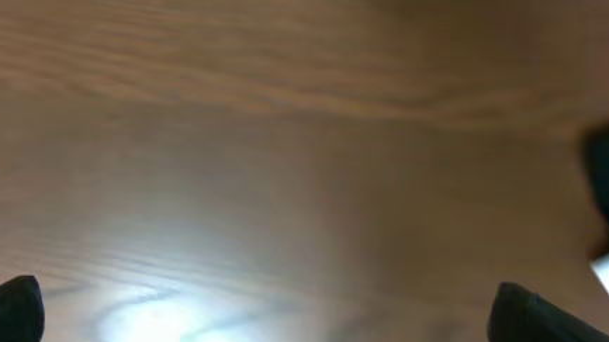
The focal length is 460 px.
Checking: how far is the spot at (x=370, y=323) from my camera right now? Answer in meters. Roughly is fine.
~0.44 m
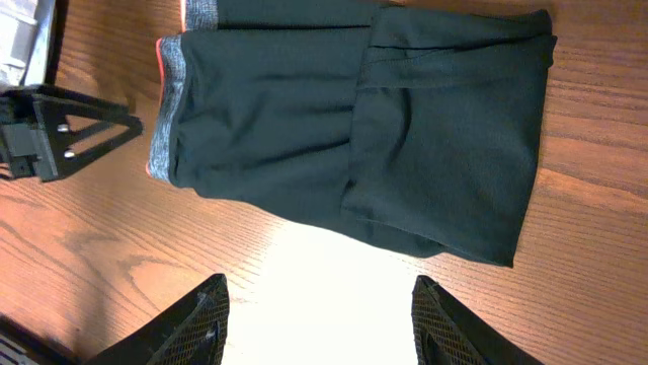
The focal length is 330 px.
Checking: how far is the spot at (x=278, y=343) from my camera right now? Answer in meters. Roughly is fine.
~0.35 m
